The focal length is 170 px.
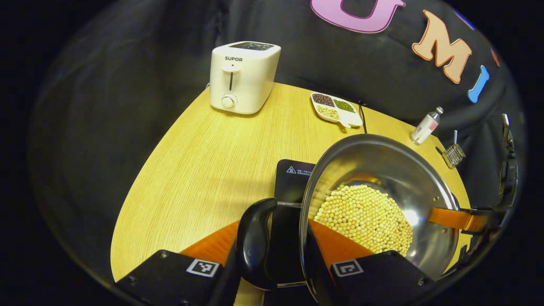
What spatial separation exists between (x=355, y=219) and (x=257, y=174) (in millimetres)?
167

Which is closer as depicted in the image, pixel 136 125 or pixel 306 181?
pixel 306 181

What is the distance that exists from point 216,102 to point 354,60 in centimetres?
49.4

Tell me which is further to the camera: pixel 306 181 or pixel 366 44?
pixel 366 44

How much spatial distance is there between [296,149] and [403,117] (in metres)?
0.607

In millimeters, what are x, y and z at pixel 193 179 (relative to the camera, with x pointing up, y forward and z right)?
(-47, 235, -122)

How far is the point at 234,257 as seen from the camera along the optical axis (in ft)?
0.278

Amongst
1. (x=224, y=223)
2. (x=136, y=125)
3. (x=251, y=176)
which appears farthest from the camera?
(x=136, y=125)

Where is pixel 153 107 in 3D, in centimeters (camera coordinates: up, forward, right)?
(13.2, 34.0, -30.8)

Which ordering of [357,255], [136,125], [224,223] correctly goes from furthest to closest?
1. [136,125]
2. [224,223]
3. [357,255]

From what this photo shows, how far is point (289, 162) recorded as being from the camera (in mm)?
236

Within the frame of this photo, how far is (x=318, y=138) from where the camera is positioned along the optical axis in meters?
0.364

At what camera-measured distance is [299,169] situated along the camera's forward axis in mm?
231

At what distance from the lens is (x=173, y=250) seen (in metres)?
0.151

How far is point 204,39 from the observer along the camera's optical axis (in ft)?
1.327

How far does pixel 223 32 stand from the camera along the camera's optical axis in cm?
43.0

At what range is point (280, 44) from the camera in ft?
1.587

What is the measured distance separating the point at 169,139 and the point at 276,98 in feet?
1.025

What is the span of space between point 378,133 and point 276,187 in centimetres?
41.9

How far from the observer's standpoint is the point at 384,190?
0.715ft

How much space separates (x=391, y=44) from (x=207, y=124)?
0.652 metres

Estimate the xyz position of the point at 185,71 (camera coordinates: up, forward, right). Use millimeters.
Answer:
(281, 408, -266)

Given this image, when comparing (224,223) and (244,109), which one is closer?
(224,223)
